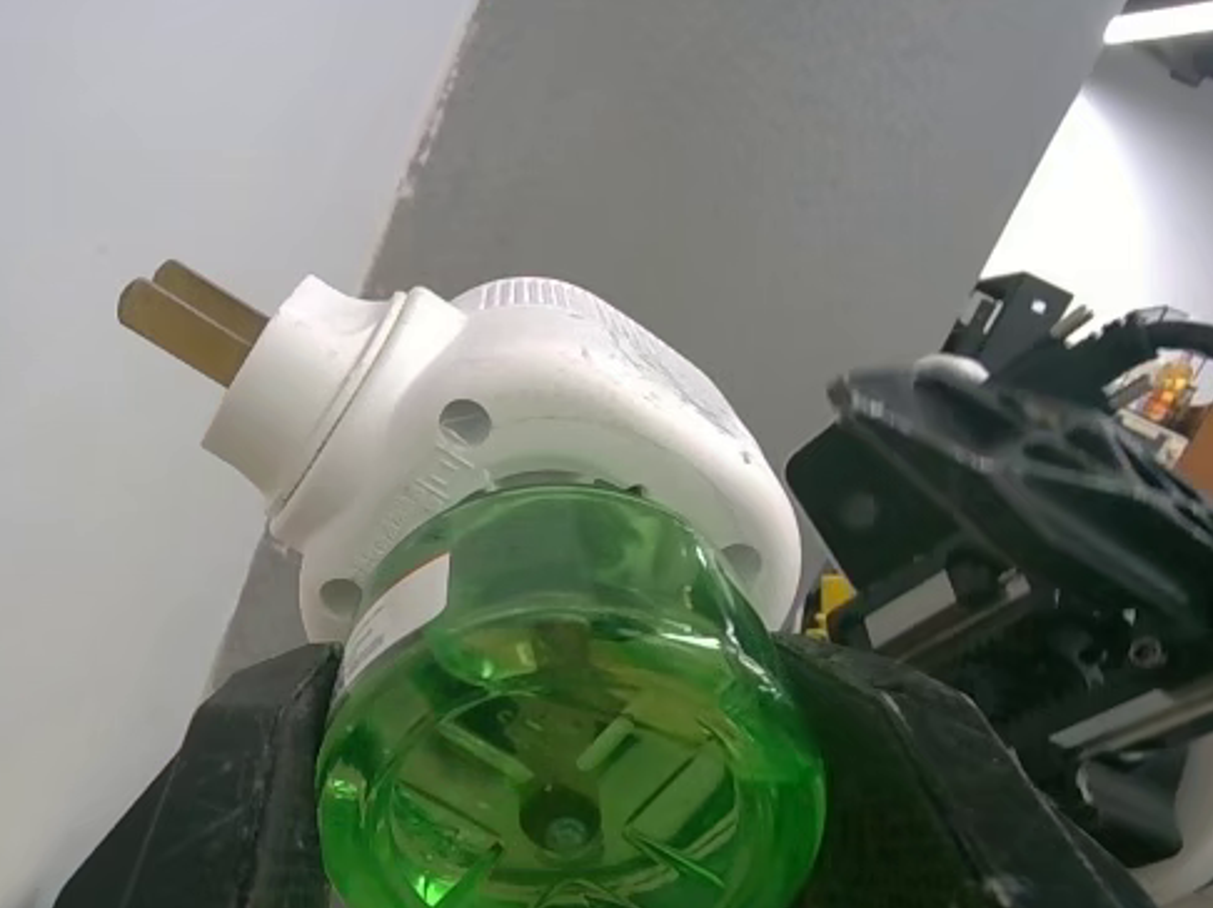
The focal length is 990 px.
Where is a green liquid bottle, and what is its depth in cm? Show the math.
Pixel: (570, 774)
Opposite edges: (325, 742), (812, 742)
Apparent span = 812 - 325 = 487 px
True span: about 3.9 cm
Depth = focal length * true span / apparent span = 990 * 3.9 / 487 = 7.9 cm
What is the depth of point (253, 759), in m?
0.074
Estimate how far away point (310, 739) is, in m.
0.083
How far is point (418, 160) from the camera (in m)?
0.622
